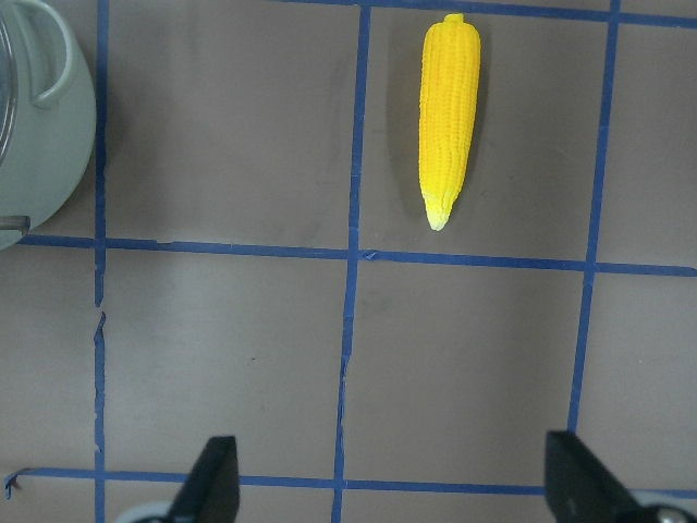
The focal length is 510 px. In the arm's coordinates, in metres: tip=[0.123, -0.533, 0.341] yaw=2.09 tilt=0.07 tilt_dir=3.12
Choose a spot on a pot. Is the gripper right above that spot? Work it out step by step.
Pot: pixel (47, 92)
Going straight down, the gripper lands at: (354, 305)
Error right in the picture ≈ -0.216 m
Error up in the picture ≈ 0.174 m
Picture right, in the arm's axes = (cos(yaw), sin(yaw)) = (cos(2.09), sin(2.09)) = (-0.496, 0.868)
Picture up, in the arm's axes = (-sin(yaw), cos(yaw)) = (-0.868, -0.496)
Move = error right * picture right + error up * picture up = -0.216 * (-0.496, 0.868) + 0.174 * (-0.868, -0.496) = (-0.044, -0.274) m
Goal = tip + move = (0.123, -0.533) + (-0.044, -0.274) = (0.079, -0.807) m
Length of the move = sqrt((-0.044)^2 + (-0.274)^2) = 0.278 m
Lined up (within 0.02 m)? 0.278 >= 0.02, so no
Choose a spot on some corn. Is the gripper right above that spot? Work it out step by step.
Corn: pixel (451, 44)
Going straight down, the gripper lands at: (354, 305)
Error right in the picture ≈ 0.087 m
Error up in the picture ≈ 0.231 m
Picture right, in the arm's axes = (cos(yaw), sin(yaw)) = (cos(2.09), sin(2.09)) = (-0.496, 0.868)
Picture up, in the arm's axes = (-sin(yaw), cos(yaw)) = (-0.868, -0.496)
Move = error right * picture right + error up * picture up = 0.087 * (-0.496, 0.868) + 0.231 * (-0.868, -0.496) = (-0.244, -0.039) m
Goal = tip + move = (0.123, -0.533) + (-0.244, -0.039) = (-0.121, -0.572) m
Length of the move = sqrt((-0.244)^2 + (-0.039)^2) = 0.247 m
Lined up (within 0.02 m)? 0.247 >= 0.02, so no
